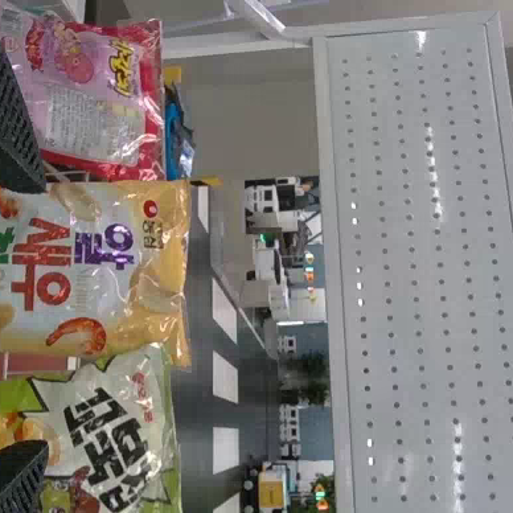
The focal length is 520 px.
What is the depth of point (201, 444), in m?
5.32
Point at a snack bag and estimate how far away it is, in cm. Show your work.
Position in the image: (69, 271)
Opposite edges: (61, 355), (66, 183)
Size in pixels = sqrt((66 - 61)^2 + (355 - 183)^2) = 172 px
Physical size: about 15.4 cm
Depth = focal length * physical size / size in pixels = 520 * 15.4 / 172 = 46.6 cm
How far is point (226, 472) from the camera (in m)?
6.19
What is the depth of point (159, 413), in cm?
46.2
